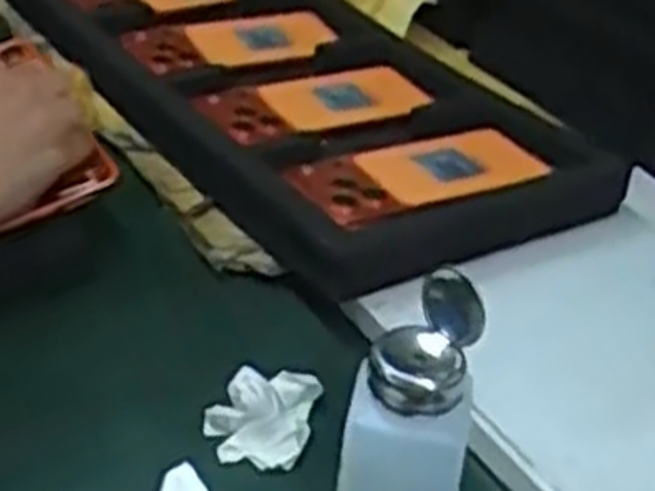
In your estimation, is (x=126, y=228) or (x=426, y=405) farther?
(x=126, y=228)

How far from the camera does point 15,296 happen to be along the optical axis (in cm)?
61.6

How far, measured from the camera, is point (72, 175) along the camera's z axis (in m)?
0.67

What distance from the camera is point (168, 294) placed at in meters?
0.66

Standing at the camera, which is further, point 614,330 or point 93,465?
point 614,330

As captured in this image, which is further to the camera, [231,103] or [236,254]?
[231,103]

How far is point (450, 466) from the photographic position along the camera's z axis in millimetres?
509

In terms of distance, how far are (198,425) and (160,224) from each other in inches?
6.52

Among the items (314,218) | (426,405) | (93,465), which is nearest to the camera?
(426,405)

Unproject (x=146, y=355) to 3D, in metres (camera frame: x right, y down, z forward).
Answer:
(-0.092, 0.056, 0.615)

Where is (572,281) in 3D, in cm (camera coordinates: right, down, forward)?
(14.1, 2.0, 69.6)

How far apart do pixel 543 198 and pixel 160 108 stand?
27.7cm

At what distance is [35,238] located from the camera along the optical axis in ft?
2.12

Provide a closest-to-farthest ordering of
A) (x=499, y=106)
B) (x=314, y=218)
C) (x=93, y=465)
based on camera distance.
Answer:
(x=93, y=465)
(x=314, y=218)
(x=499, y=106)

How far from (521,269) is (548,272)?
0.02 m

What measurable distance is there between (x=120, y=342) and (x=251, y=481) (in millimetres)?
104

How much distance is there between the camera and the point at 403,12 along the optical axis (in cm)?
98.8

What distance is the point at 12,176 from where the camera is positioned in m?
0.63

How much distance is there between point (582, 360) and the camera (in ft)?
2.10

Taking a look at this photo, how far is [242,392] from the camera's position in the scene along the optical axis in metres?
0.58

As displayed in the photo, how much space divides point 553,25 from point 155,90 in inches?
12.94

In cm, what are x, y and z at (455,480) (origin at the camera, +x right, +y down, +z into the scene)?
(5.4, 10.0, 51.5)

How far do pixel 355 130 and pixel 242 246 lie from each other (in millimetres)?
127
